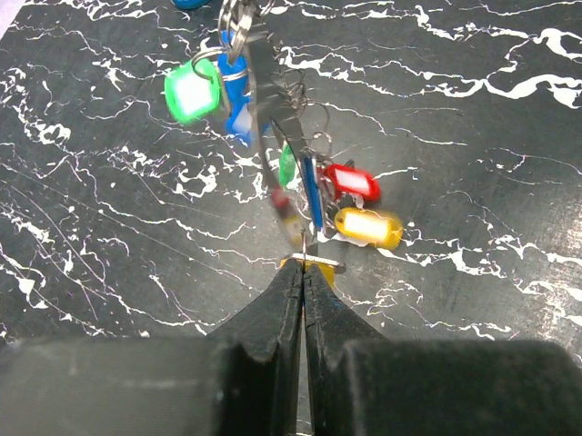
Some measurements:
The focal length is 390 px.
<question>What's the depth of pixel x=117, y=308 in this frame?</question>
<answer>33.2cm</answer>
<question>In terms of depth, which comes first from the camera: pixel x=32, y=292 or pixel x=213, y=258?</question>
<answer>pixel x=213, y=258</answer>
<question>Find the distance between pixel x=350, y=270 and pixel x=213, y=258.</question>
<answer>11.1cm</answer>
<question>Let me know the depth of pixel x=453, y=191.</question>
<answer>27.2cm</answer>
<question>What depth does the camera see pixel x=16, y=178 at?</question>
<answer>42.0cm</answer>
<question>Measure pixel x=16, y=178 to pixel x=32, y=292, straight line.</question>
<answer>13.2cm</answer>
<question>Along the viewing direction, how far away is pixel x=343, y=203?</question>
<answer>28.5cm</answer>
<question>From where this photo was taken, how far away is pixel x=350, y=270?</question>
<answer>27.9cm</answer>
